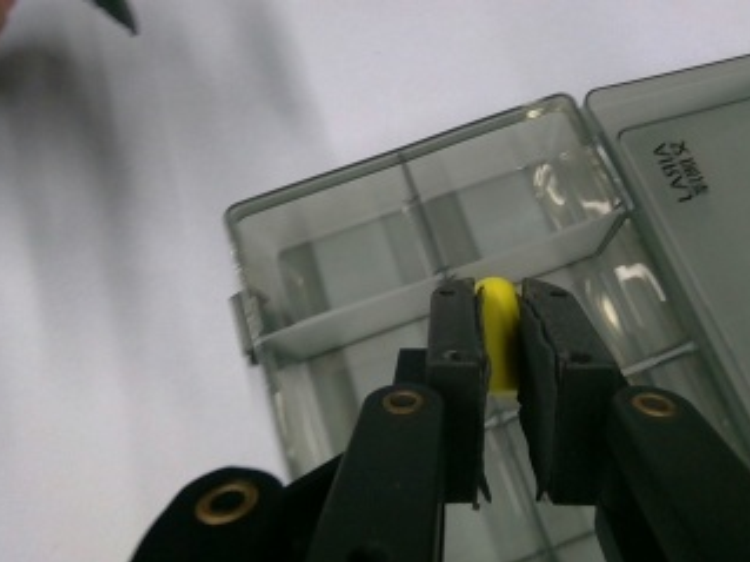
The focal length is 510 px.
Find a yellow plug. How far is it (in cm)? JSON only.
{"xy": [497, 290], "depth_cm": 9.5}
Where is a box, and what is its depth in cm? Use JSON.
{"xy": [711, 198], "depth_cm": 19.9}
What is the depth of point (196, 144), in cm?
22.9
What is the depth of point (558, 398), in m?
0.07
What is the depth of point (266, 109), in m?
0.23
